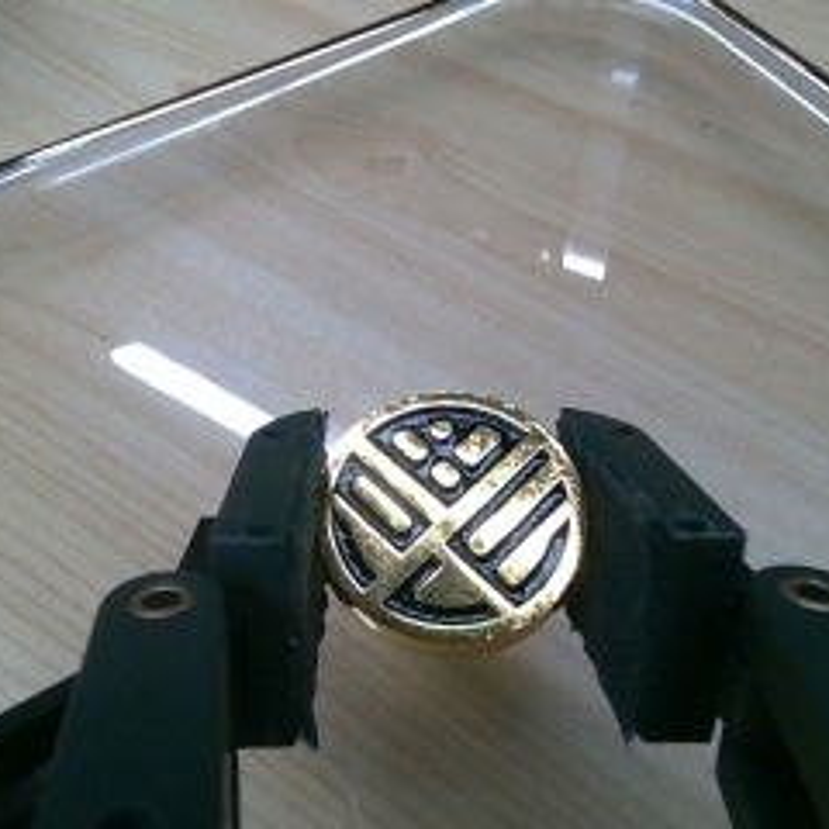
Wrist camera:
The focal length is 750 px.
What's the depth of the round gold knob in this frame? 0.078 metres
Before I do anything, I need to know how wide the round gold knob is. 0.027 metres
